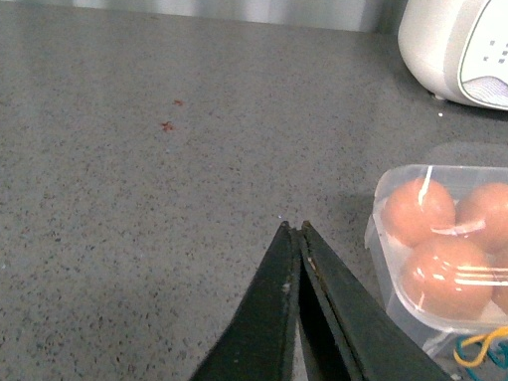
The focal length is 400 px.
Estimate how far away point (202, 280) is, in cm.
23.5
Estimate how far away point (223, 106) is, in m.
0.417
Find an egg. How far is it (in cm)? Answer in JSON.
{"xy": [446, 278], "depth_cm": 18.2}
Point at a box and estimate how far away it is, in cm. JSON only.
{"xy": [432, 332], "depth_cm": 18.9}
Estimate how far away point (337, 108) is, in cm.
42.8
